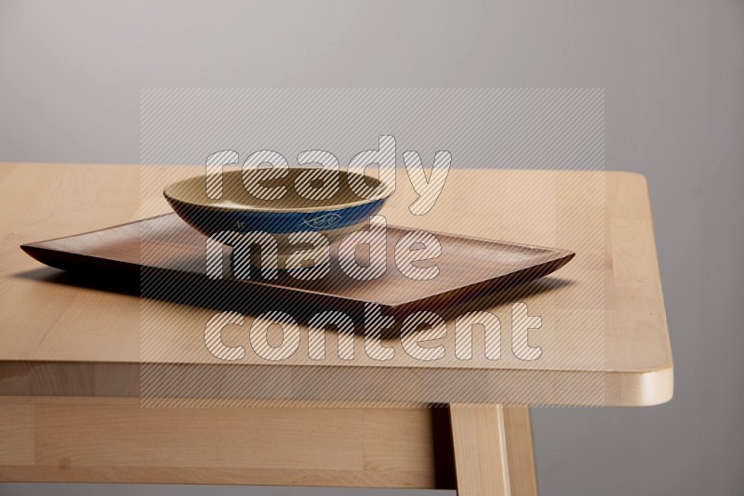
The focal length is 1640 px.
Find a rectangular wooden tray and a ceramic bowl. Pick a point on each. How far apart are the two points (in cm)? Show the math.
Rectangular wooden tray: at (189, 280), depth ≈ 118.2 cm
Ceramic bowl: at (274, 209), depth ≈ 115.1 cm
Gap in the image plane ≈ 8.1 cm
Depth gap = 118.2 - 115.1 = 3.1 cm
Distance = √(gap in the image plane² + depth gap²) = √(8.1² + 3.1²) = 8.7 cm
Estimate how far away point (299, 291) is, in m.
1.132
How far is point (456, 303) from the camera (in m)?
1.145
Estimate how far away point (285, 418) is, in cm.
111.9
